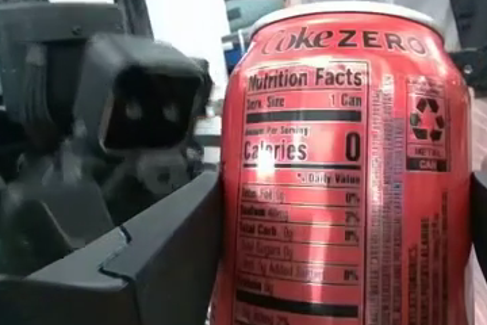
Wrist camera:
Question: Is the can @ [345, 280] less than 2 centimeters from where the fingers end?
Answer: no

